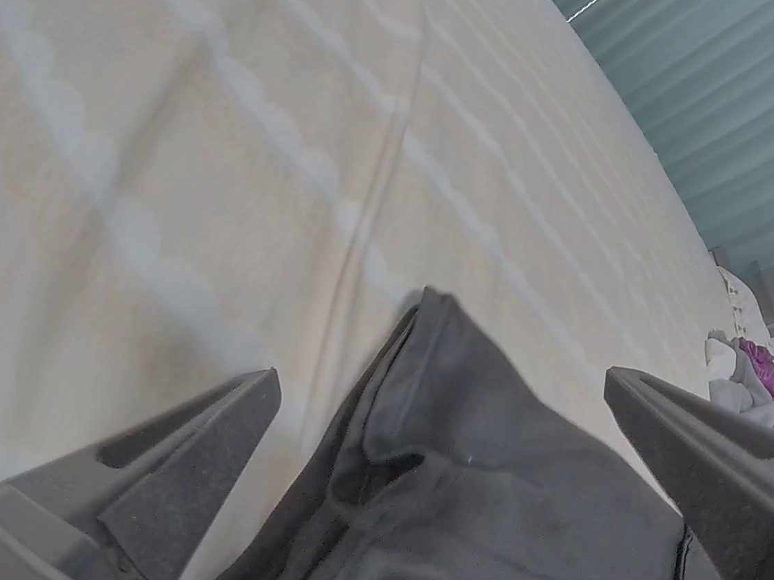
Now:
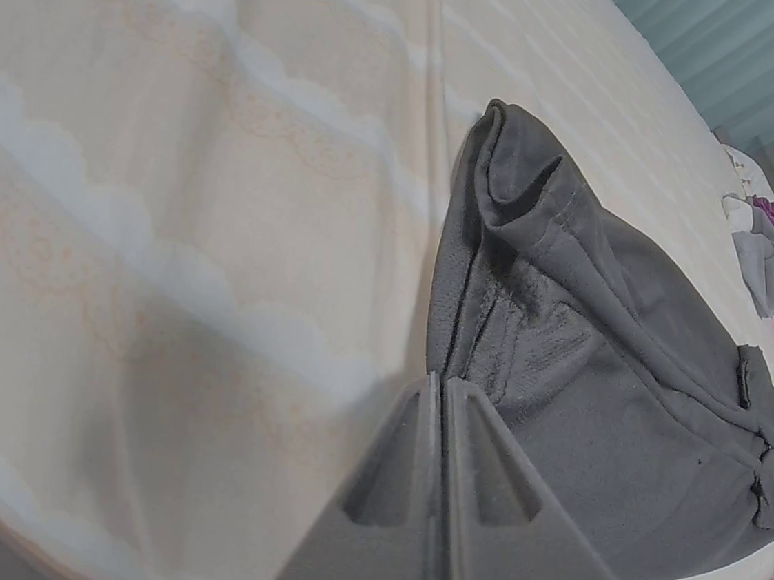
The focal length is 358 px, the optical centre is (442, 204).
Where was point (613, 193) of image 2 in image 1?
[568, 373]
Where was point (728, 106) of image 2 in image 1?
[730, 227]
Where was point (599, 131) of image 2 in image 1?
[570, 291]
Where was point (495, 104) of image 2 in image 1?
[422, 294]
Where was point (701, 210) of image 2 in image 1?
[679, 361]
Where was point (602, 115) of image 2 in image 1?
[580, 267]
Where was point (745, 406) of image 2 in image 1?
out of view
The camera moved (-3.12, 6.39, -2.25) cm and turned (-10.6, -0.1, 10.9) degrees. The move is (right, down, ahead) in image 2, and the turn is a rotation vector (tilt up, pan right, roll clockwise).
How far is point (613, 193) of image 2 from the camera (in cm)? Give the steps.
Same point in image 1: (568, 373)
Lens distortion: too large to triangulate
Estimated depth ≈ 26.6 cm
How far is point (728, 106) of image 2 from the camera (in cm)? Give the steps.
Same point in image 1: (730, 227)
Lens distortion: too large to triangulate
Estimated depth ≈ 144.2 cm
